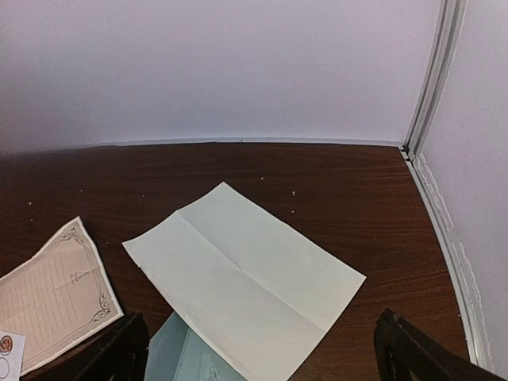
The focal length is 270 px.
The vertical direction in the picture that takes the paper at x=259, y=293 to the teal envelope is down.
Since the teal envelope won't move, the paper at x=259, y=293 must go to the left in the image to meet it.
